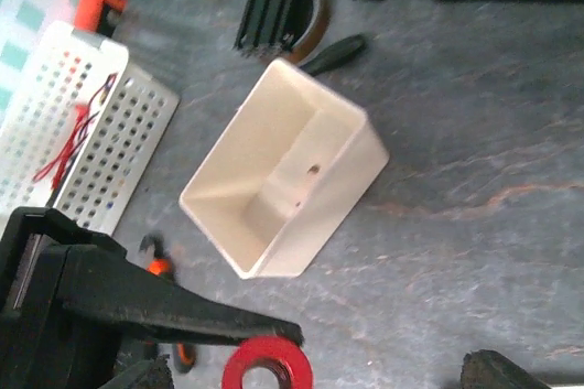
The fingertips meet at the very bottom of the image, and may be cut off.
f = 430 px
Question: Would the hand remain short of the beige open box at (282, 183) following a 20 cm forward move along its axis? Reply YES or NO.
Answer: YES.

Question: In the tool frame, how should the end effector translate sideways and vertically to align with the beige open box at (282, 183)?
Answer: To center the beige open box at (282, 183) on the tool axis, the gripper moves 23 mm left and 65 mm down.

